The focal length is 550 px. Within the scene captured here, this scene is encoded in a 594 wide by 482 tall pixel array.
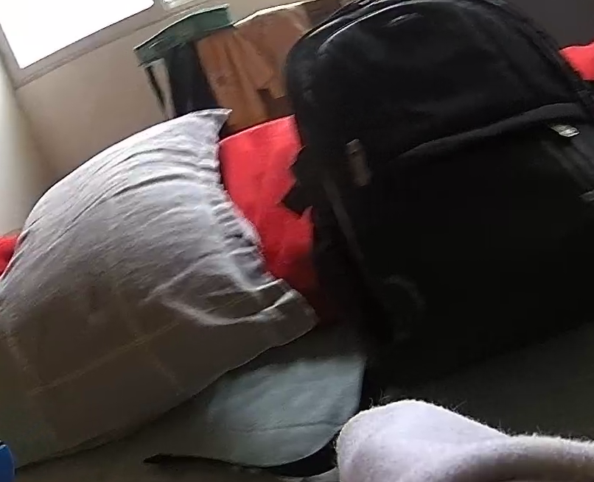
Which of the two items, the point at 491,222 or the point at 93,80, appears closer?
the point at 491,222

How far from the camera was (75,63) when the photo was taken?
2.26 meters

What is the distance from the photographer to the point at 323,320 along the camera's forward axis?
584 millimetres

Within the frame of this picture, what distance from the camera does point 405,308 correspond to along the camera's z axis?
15.34 inches

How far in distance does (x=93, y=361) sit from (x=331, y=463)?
27.3 centimetres

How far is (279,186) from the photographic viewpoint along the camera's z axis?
78.0 cm

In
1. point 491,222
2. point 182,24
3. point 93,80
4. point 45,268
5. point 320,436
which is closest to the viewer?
point 491,222

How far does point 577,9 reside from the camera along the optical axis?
1.39 metres

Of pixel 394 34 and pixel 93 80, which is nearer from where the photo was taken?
pixel 394 34

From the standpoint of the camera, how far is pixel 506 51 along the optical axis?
0.48 m

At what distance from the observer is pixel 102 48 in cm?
222.6

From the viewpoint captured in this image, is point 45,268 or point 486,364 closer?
point 486,364

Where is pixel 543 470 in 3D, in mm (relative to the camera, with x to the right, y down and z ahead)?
(47, 39, 87)

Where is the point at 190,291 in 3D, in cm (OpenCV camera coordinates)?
(-10.7, 5.1, 54.4)

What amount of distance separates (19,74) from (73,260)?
213.7 centimetres

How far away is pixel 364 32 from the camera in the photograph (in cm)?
53.3

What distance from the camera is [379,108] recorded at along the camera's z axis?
1.540ft

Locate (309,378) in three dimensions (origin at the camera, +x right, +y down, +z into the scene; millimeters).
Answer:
(14, 139, 546)

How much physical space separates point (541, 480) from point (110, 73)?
2460 millimetres

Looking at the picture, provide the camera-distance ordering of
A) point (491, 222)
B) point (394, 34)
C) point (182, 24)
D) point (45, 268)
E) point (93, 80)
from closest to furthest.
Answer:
point (491, 222) → point (394, 34) → point (45, 268) → point (182, 24) → point (93, 80)

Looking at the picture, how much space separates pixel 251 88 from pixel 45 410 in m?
1.29

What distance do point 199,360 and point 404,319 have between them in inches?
8.76

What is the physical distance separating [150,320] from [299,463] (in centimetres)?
21.3
